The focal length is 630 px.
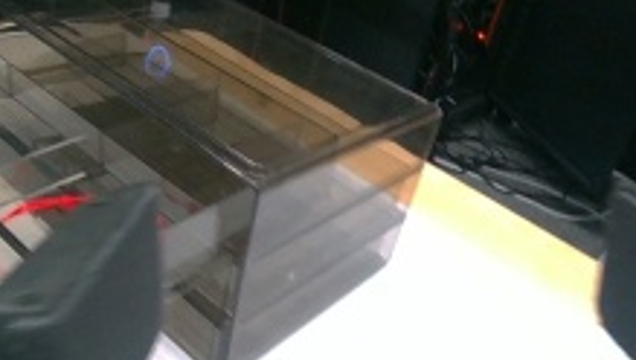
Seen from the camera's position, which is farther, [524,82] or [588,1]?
[524,82]

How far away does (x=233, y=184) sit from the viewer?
22.9 centimetres

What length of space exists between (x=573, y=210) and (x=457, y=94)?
0.495 m

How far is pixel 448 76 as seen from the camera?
184.4cm

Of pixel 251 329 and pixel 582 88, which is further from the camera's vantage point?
pixel 582 88

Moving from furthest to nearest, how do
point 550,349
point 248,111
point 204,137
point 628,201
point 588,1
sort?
point 588,1
point 248,111
point 550,349
point 204,137
point 628,201

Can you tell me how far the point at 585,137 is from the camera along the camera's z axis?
1.753 metres

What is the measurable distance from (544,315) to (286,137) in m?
0.179

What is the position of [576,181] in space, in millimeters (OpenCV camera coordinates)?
(746, 4, 1807)

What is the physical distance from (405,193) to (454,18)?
1.609 metres

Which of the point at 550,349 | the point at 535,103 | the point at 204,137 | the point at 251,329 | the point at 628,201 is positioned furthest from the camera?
the point at 535,103

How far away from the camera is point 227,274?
245mm

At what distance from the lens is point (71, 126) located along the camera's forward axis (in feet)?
0.923

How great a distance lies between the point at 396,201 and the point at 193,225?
137mm

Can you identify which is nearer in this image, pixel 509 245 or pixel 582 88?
pixel 509 245

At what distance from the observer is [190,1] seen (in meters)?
0.392

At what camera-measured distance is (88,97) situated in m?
0.278

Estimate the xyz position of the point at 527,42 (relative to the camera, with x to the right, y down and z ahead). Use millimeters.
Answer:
(613, -405, 1839)

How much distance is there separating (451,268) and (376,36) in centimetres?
127.8

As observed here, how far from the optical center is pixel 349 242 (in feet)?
1.002

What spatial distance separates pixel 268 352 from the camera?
11.60 inches

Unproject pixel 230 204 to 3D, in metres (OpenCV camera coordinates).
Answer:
(-0.030, 0.009, 0.221)

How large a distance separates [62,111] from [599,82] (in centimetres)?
167.5
